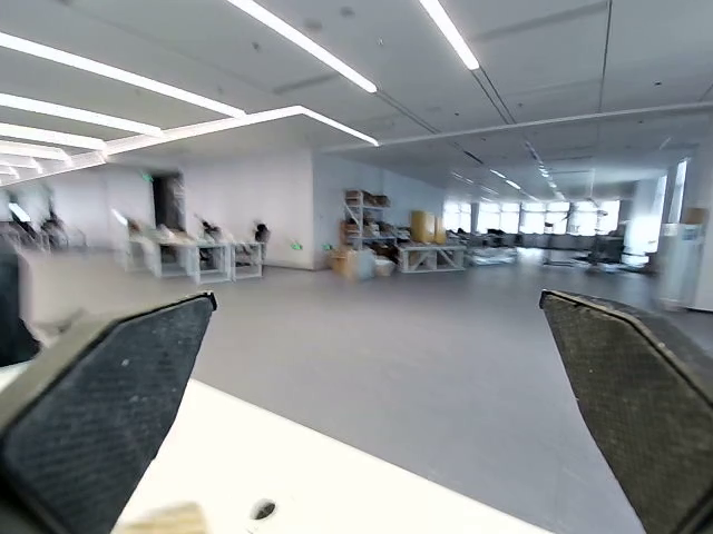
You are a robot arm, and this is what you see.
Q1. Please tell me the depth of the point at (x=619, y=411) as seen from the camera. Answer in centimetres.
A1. around 6.7 cm

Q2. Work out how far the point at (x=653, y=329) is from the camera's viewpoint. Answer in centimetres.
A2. around 6.3 cm

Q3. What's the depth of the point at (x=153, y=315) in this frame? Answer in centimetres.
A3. around 7.1 cm

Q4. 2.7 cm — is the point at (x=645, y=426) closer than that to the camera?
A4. no

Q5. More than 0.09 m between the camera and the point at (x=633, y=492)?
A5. no

